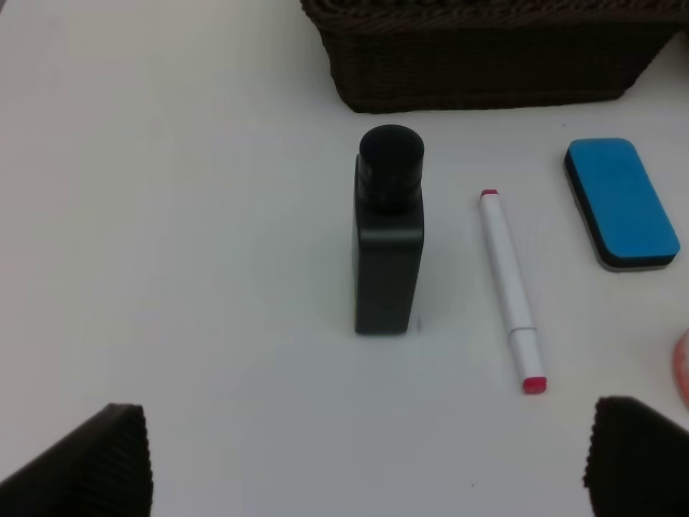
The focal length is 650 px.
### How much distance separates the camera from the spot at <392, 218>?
roughly 33.4 cm

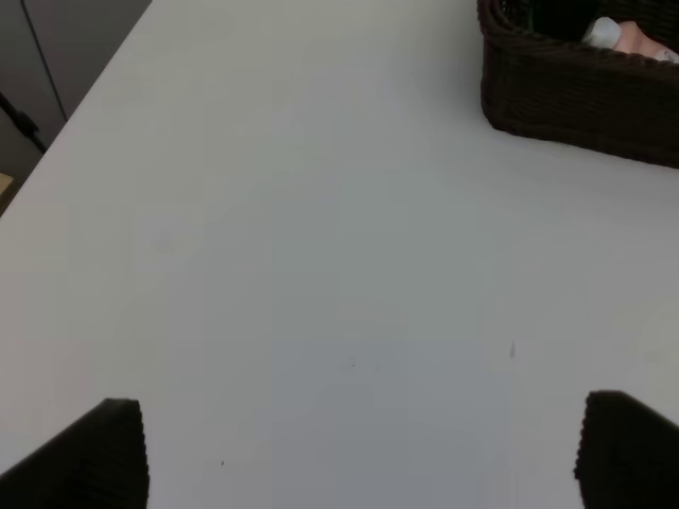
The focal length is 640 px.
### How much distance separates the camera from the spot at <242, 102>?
roughly 51.8 cm

